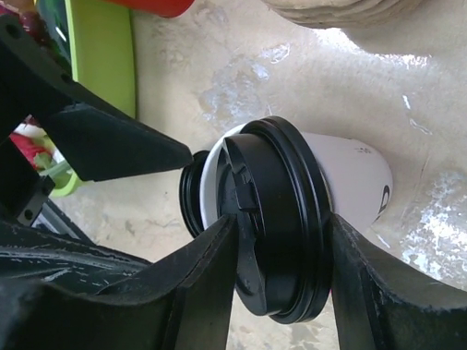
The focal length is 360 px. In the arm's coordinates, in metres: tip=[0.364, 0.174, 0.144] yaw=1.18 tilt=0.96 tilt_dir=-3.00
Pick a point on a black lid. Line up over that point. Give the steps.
Black lid: pixel (271, 186)
Where the gripper would land: (280, 221)
Error right in the picture ≈ 0.000 m
Error up in the picture ≈ 0.015 m
Picture right, in the arm's axes = (cos(yaw), sin(yaw)) = (cos(1.18), sin(1.18)) = (0.381, 0.925)
Picture up, in the arm's axes = (-sin(yaw), cos(yaw)) = (-0.925, 0.381)
Move = error right × picture right + error up × picture up = 0.000 × (0.381, 0.925) + 0.015 × (-0.925, 0.381) = (-0.014, 0.006) m
Goal = tip + move = (0.364, 0.174) + (-0.014, 0.006) = (0.350, 0.180) m
Distance to move = √((-0.014)² + 0.006²) = 0.015 m
Lined up already (within 0.02 m)? 0.015 < 0.02, so yes
